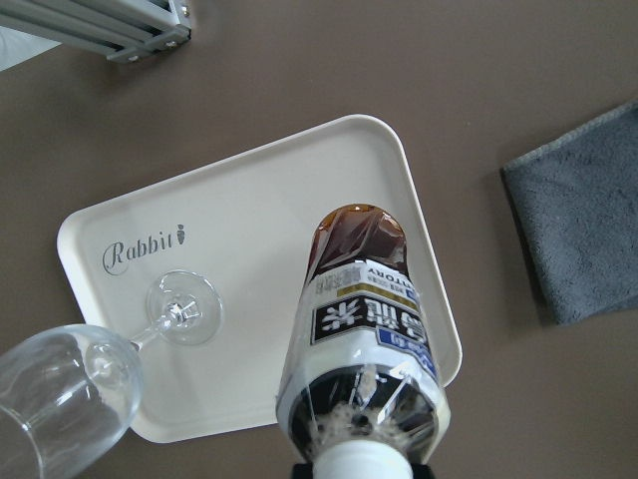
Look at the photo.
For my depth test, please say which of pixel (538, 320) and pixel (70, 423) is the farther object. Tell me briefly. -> Probably pixel (538, 320).
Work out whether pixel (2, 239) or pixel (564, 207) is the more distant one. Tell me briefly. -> The farther one is pixel (2, 239).
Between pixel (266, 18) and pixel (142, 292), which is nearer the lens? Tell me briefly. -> That's pixel (266, 18).
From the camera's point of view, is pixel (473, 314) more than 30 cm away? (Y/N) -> Y
